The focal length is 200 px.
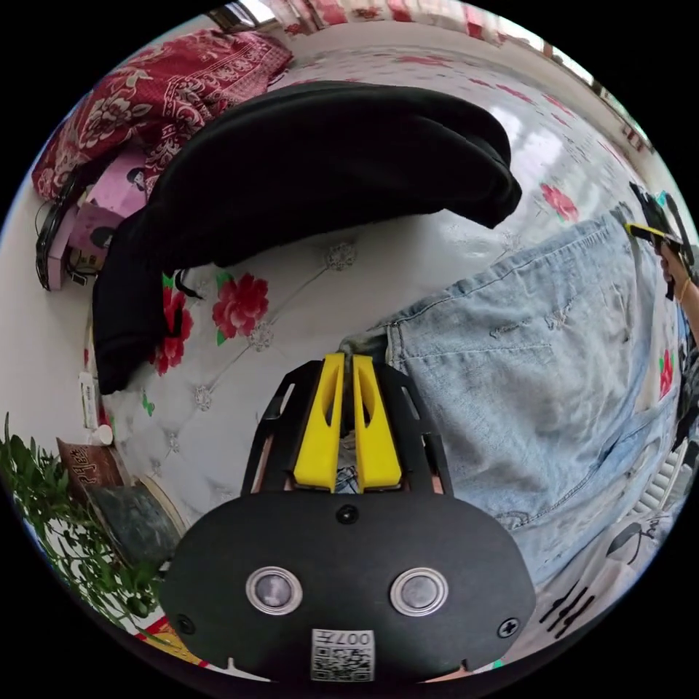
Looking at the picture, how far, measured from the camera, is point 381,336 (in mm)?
149

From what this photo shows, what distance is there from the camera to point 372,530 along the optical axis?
42mm

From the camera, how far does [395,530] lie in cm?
4.2

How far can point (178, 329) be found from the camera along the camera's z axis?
0.600 ft

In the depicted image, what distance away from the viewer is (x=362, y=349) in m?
0.152

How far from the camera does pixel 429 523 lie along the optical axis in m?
0.043

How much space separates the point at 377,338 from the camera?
15.0cm

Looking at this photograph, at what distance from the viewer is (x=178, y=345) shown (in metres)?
0.184
